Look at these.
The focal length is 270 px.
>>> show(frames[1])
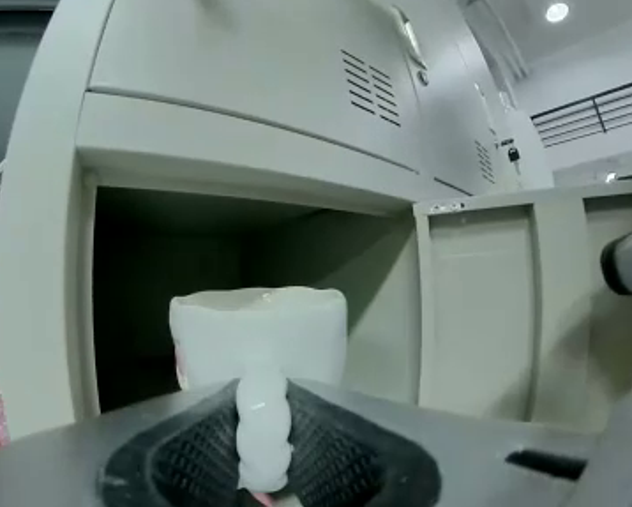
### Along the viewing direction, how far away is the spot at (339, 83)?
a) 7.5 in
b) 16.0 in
a)

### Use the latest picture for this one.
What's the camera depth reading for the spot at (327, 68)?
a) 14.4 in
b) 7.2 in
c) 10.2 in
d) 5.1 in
b)

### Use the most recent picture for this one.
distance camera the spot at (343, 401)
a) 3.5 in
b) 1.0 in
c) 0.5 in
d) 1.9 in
a)

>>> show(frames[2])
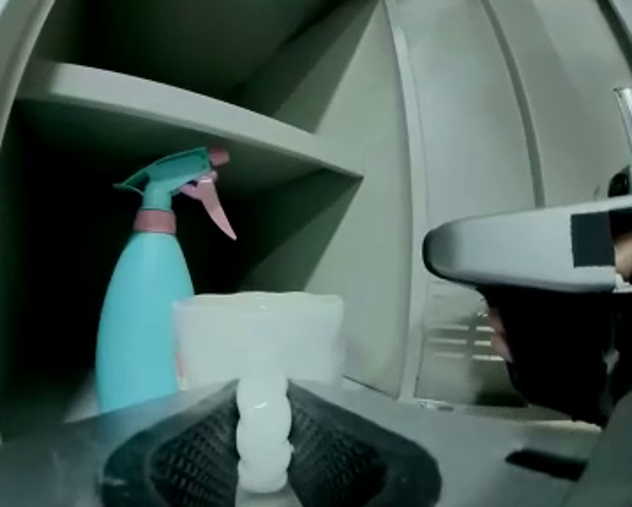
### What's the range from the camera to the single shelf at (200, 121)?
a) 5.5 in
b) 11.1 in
a)

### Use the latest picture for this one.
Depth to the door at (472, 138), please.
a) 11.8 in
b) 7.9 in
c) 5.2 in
b)

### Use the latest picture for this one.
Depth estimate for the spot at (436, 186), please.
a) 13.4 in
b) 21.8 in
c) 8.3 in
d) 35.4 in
c)

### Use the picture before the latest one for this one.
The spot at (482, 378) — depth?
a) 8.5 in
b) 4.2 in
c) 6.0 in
a)

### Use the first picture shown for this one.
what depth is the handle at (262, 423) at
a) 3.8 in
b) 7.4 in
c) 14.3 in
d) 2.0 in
a)

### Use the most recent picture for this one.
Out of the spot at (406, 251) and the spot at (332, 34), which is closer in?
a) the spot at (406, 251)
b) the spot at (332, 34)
a)

